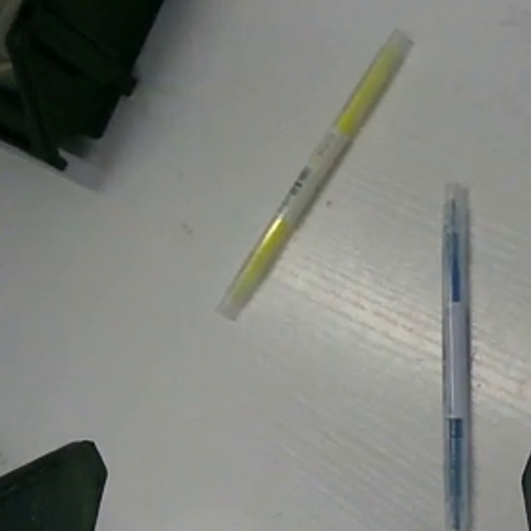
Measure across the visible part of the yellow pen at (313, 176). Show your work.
Actual size ≈ 15.4 cm
Opposite edges: (225, 316), (405, 34)
Apparent size = √((405 − 225)² + (316 − 34)²) = 335 px
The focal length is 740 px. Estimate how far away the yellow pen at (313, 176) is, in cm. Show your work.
Depth = focal length × actual size / apparent size = 740 × 15.4 / 335 = 34.0 cm
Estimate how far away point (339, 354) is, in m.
0.33
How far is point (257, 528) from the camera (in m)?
0.33
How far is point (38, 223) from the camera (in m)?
0.41
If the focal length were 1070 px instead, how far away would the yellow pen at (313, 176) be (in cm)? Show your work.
Depth = focal length × actual size / apparent size = 1070 × 15.4 / 335 = 49.2 cm
